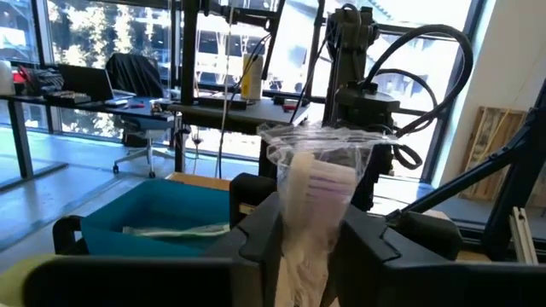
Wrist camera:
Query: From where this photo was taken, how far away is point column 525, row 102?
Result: 2813 millimetres
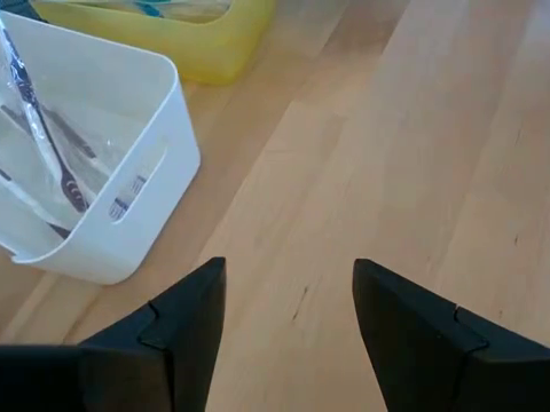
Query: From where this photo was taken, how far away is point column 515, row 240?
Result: 232 millimetres
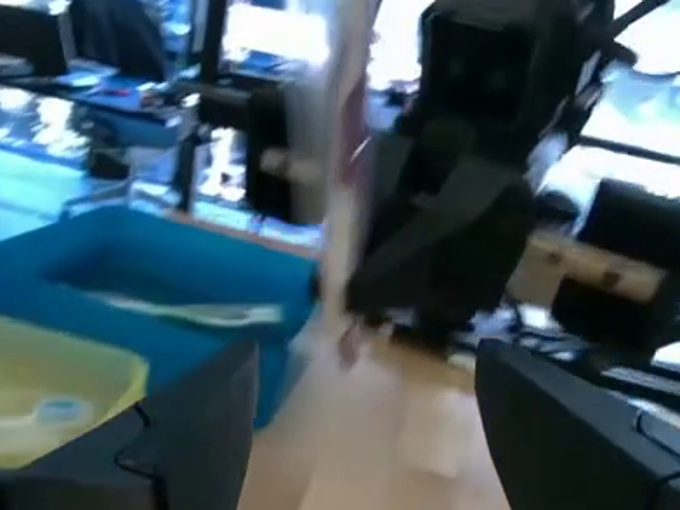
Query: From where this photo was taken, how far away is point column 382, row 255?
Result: 174 millimetres
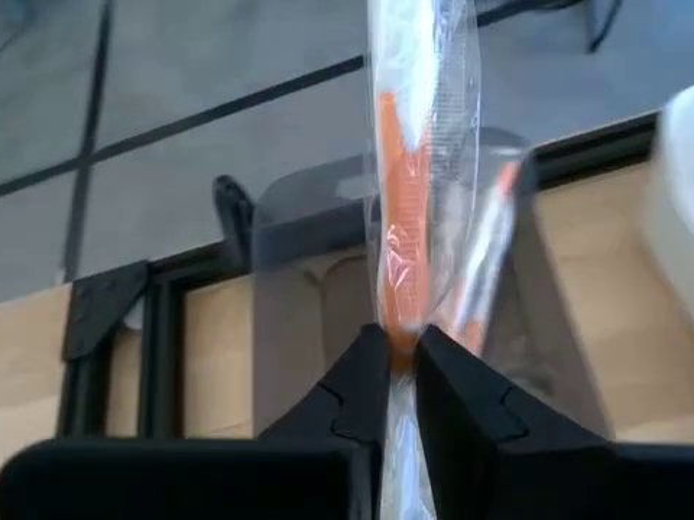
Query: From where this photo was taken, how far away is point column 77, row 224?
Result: 1629 millimetres
